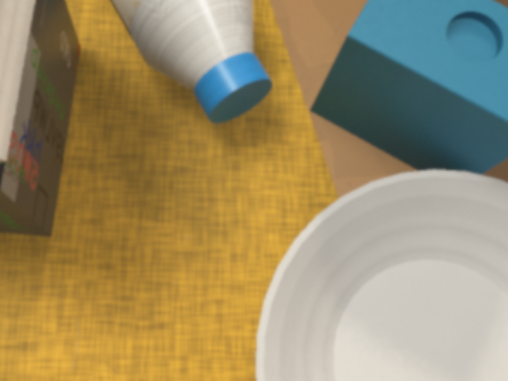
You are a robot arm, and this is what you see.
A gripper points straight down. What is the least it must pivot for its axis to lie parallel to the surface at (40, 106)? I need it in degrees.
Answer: 0
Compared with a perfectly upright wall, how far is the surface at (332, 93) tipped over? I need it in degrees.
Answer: 0
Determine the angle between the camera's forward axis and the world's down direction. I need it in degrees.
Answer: 18
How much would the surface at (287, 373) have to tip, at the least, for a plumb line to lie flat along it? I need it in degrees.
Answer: 56
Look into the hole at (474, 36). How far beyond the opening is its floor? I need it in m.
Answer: 0.004
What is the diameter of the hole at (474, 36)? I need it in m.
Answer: 0.021
